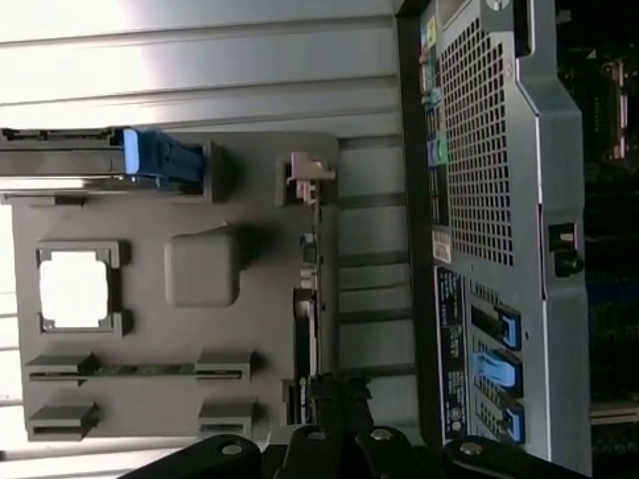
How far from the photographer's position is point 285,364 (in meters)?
0.356

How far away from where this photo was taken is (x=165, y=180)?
0.225 metres

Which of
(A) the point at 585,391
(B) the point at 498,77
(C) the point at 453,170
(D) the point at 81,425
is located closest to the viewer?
(A) the point at 585,391

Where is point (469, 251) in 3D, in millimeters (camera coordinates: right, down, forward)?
(78, 6, 274)

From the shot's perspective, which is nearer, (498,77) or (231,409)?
(498,77)

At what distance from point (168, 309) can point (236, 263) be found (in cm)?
15.5

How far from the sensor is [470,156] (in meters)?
0.261

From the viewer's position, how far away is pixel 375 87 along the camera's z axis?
349mm

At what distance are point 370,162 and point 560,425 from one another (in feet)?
0.680

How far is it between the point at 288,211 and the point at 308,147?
4.5 cm

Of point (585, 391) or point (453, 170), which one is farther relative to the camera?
point (453, 170)

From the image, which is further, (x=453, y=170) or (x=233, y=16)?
(x=233, y=16)

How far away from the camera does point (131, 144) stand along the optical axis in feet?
0.611

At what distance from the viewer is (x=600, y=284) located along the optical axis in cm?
34.5

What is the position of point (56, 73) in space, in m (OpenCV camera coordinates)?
(-0.177, -0.112, 0.343)

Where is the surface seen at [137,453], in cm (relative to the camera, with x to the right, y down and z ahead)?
(-12.9, 15.3, 36.4)

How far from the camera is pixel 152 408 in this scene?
354mm

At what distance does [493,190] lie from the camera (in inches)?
9.22

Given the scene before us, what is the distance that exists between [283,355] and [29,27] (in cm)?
27.8

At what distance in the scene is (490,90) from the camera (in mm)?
229

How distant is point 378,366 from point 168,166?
21.2 cm

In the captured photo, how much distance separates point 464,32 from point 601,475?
0.298m

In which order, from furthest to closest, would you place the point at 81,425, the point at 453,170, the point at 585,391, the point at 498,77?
the point at 81,425, the point at 453,170, the point at 498,77, the point at 585,391
